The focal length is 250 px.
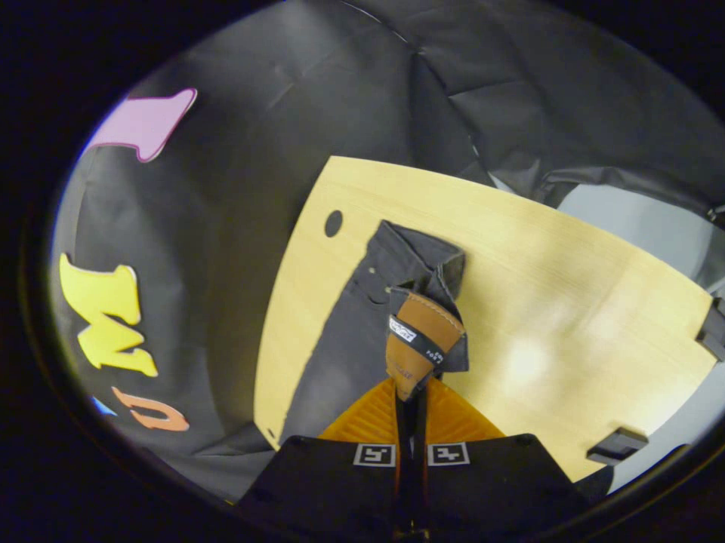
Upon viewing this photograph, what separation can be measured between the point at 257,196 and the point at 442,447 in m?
0.510

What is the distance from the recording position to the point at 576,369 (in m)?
0.150

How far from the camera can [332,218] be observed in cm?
44.8

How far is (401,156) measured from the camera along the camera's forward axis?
53.7 cm

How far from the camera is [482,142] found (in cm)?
63.3

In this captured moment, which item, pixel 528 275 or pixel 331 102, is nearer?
pixel 528 275

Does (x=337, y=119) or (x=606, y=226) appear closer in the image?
(x=337, y=119)

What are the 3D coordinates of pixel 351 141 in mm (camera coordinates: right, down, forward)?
(-39, -329, 477)

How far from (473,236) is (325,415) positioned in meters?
0.426

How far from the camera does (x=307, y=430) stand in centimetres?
41.5

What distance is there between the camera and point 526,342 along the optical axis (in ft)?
0.641

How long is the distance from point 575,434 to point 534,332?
0.155 metres

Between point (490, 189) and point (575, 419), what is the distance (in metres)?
0.321

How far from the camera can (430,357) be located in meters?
0.117

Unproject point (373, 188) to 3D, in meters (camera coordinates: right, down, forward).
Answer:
(0.014, -0.156, 0.385)

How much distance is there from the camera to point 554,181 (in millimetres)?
676

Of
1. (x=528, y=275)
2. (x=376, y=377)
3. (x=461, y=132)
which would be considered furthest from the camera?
(x=461, y=132)

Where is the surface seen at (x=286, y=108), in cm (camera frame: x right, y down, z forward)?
(-16.7, -35.2, 35.4)

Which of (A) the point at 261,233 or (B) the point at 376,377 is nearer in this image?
(B) the point at 376,377

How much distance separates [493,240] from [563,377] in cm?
18.8

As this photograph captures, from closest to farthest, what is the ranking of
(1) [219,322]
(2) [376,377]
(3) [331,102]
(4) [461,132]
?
(2) [376,377], (3) [331,102], (1) [219,322], (4) [461,132]

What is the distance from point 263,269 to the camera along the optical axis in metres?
0.544

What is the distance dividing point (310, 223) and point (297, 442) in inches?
18.79
